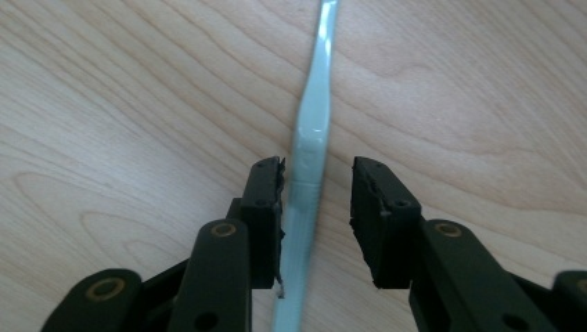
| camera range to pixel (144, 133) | 11.7cm |
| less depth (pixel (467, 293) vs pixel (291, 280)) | pixel (467, 293) |
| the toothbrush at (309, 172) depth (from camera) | 11.4cm |
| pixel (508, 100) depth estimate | 11.4cm |
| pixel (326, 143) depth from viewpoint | 11.2cm |
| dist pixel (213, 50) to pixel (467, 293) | 10.5cm |
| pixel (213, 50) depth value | 11.0cm |
